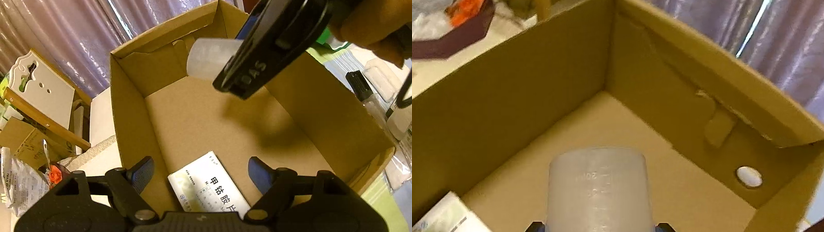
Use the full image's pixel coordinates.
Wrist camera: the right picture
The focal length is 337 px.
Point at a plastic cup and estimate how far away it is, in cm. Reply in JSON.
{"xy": [598, 226], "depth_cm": 11.3}
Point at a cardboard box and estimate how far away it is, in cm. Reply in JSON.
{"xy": [512, 77], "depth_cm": 23.3}
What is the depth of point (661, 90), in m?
0.288
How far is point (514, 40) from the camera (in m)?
0.209
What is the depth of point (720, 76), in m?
0.229
